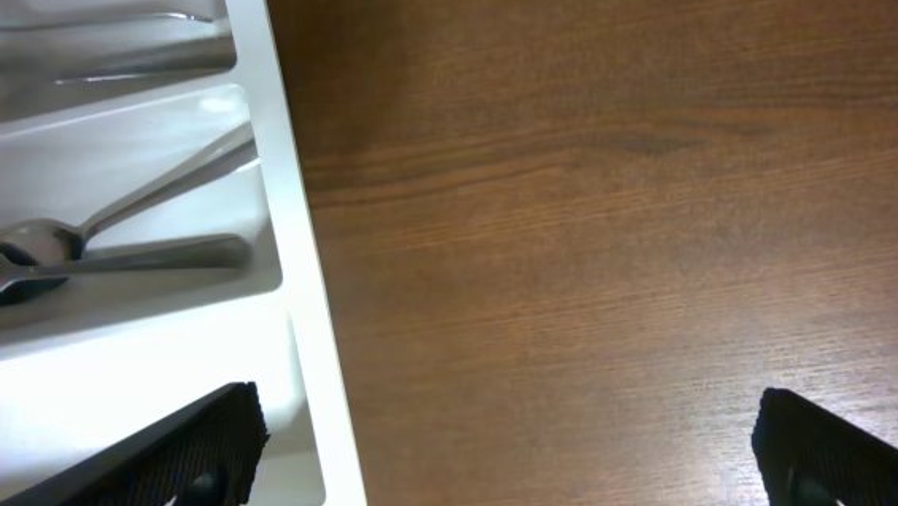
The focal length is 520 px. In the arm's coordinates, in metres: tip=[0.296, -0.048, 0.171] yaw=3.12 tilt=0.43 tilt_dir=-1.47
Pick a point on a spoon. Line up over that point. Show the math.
Spoon: pixel (213, 253)
Going straight down, the gripper lands at: (523, 286)
Error right in the picture ≈ -0.174 m
Error up in the picture ≈ 0.015 m
Picture right, in the arm's axes = (cos(yaw), sin(yaw)) = (cos(3.12), sin(3.12)) = (-1.000, 0.022)
Picture up, in the arm's axes = (-sin(yaw), cos(yaw)) = (-0.022, -1.000)
Move = error right · picture right + error up · picture up = -0.174 · (-1.000, 0.022) + 0.015 · (-0.022, -1.000) = (0.174, -0.019) m
Goal = tip + move = (0.296, -0.048) + (0.174, -0.019) = (0.470, -0.067) m
Distance to move = √(0.174² + (-0.019)²) = 0.175 m
Lined up to begin with (within 0.02 m)? 0.175 ≥ 0.02, so no
